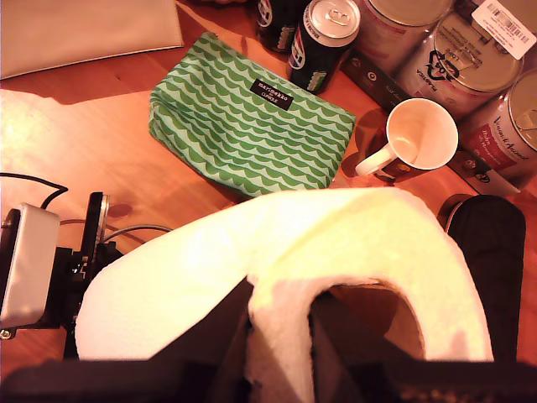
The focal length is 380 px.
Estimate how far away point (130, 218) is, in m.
0.431
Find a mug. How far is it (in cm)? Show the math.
Position in the image: (418, 138)
Edges: (390, 181), (441, 106)
Apparent size = √((441 − 390)² + (181 − 106)²) = 91 px
True size ≈ 10.3 cm
Distance from the camera = focal length × true size ÷ apparent size = 380 × 10.3 ÷ 91 = 43.0 cm
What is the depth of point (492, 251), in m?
0.438
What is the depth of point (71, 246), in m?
0.415
